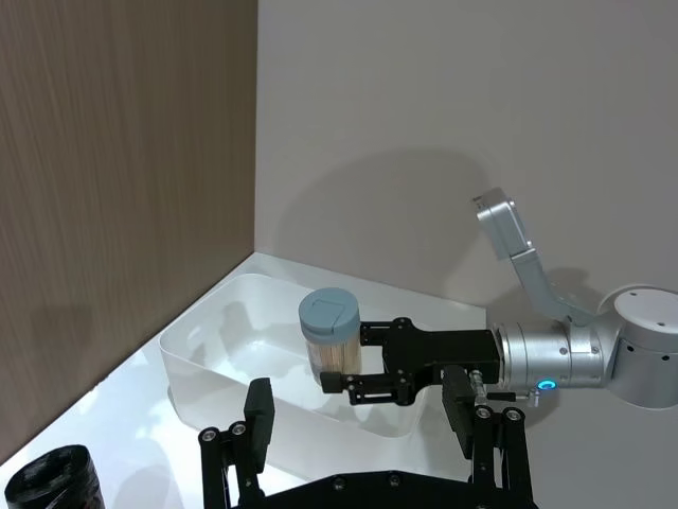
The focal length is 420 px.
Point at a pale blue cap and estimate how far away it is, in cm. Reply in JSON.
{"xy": [328, 312], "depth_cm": 35.6}
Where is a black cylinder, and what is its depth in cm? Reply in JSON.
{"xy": [57, 481], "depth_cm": 26.6}
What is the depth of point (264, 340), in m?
0.642
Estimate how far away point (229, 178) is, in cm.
74.6
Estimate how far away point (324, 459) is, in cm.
42.7
